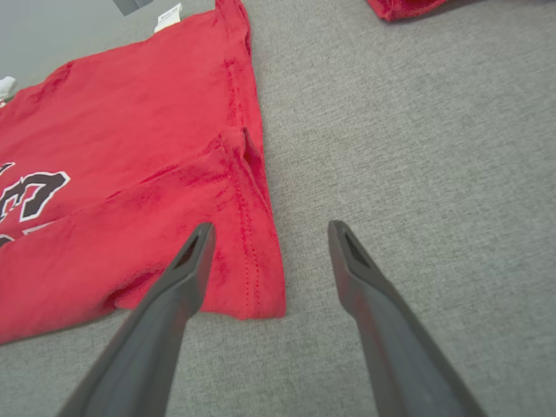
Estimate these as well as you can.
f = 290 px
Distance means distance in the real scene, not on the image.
est. distance the spot at [398, 335] to the spot at [456, 63] - 6.1in
the spot at [397, 263] → the spot at [252, 137] length - 3.9in
the spot at [508, 330] to the spot at [471, 75] dist - 4.8in
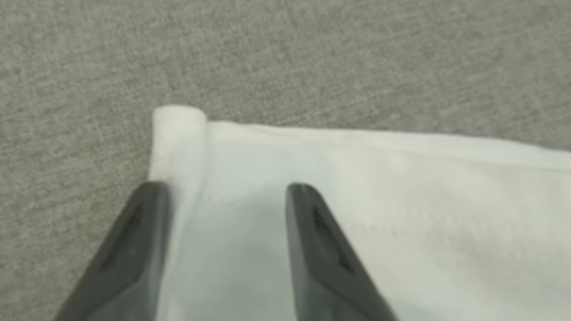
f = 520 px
est. distance the spot at [523, 219] to the spot at [410, 141] - 1.1in
the spot at [222, 53] → the spot at [208, 300] length - 2.1in
the spot at [314, 248] to the spot at [9, 259] dist - 2.4in
